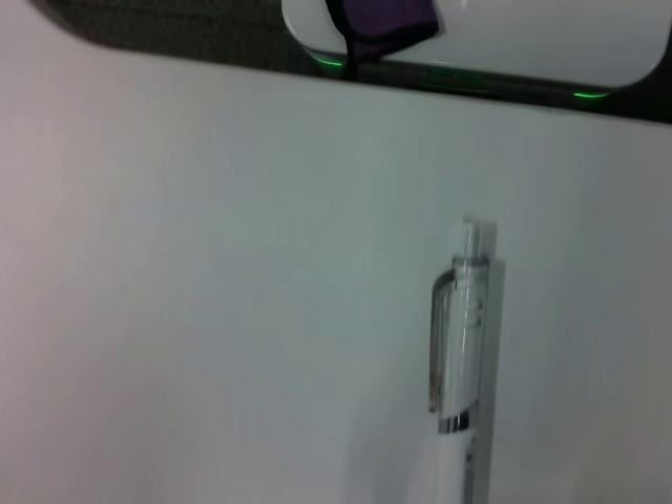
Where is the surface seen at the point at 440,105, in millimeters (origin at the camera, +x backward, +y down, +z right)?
(-195, -46, 34)

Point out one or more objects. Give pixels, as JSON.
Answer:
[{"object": "clear plastic pen", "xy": [462, 357]}]

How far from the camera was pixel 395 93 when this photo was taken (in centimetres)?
19.7

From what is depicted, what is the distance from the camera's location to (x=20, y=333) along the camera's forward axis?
22.5 cm

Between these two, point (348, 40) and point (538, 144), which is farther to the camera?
point (348, 40)

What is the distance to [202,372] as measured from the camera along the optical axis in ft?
0.710

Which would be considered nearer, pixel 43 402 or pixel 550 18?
pixel 43 402

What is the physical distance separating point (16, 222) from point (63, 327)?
39 millimetres

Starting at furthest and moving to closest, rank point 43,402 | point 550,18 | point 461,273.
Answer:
1. point 550,18
2. point 43,402
3. point 461,273

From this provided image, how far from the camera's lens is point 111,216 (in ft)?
0.705

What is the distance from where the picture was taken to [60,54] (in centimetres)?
21.1

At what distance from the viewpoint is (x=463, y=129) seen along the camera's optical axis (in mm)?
195

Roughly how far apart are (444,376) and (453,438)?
19 millimetres

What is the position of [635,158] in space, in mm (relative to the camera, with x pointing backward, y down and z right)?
(-189, -28, 89)

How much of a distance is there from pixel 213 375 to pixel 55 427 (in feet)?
0.204

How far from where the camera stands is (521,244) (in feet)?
0.643

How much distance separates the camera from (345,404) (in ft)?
0.689

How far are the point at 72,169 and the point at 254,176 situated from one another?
6.2cm
